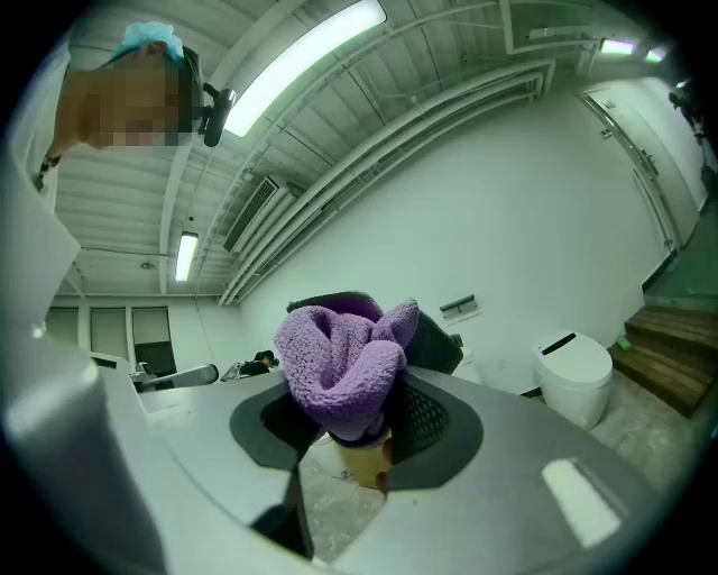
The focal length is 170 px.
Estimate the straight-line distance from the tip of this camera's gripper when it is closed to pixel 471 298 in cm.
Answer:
142.3

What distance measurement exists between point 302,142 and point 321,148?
0.722 feet

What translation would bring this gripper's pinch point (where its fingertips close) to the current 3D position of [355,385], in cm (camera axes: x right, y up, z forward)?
(0.6, 0.8, -4.1)

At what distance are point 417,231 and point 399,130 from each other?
1.01m

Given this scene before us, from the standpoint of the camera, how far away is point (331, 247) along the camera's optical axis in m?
2.07

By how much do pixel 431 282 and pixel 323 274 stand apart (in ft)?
4.23

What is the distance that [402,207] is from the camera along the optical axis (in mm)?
1593

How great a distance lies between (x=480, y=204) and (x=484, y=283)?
67.8 cm

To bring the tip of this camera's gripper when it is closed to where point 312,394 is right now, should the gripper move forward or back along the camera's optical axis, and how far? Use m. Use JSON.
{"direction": "back", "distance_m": 0.044}

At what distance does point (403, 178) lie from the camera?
1585mm

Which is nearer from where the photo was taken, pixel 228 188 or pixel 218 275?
pixel 228 188

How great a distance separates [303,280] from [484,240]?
2161 mm

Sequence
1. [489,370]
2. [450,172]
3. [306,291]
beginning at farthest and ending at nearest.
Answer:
1. [306,291]
2. [450,172]
3. [489,370]

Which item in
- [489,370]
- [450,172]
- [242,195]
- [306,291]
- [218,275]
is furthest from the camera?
[218,275]

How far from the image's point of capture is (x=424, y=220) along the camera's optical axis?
1.48 m

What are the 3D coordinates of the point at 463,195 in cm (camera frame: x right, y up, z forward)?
(94.7, 74.6, 128.0)

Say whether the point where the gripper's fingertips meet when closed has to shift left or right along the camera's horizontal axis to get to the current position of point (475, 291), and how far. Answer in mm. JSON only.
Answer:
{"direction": "right", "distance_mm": 976}

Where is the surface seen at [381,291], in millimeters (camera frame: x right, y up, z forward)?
(242, -121, 1692)

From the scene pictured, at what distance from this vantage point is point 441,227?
139.3 cm

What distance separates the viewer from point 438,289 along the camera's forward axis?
1.41m

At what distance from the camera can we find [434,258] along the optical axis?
142.6 cm

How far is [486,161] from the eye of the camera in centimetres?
114.4

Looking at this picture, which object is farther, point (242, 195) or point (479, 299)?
point (242, 195)

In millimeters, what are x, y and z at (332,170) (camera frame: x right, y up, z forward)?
(-238, 1027, 1423)

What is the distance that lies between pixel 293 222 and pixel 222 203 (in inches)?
32.37

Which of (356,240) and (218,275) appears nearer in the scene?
(356,240)

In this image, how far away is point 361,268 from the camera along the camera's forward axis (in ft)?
5.98
